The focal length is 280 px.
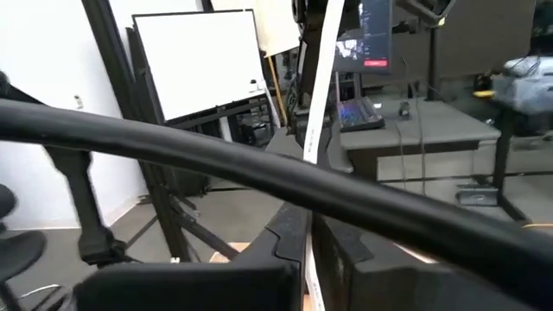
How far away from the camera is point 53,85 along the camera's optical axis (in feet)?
7.450

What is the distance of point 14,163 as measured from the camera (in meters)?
2.372

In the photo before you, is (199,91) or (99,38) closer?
(99,38)

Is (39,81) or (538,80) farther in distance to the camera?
(39,81)

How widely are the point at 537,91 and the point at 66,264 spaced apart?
11.437 ft

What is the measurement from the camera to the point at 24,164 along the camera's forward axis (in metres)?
2.382

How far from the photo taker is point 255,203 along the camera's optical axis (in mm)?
2647

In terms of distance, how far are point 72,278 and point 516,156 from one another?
13.255 ft

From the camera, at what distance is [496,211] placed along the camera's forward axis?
6.694 ft

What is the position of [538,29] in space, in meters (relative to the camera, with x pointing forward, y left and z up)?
(2.589, -2.400, 1.180)

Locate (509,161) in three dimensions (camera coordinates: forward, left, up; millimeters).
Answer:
(2671, -2200, -59)

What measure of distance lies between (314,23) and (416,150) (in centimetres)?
64.6

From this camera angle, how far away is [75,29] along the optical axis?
2.425 meters

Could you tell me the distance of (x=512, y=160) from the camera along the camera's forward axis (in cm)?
269.5

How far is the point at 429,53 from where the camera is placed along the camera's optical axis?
120.2 cm

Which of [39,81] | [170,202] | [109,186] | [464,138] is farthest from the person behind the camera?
[109,186]

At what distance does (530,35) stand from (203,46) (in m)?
2.955

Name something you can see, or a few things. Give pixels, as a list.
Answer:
- black cable [216,163]
- cord [322,96]
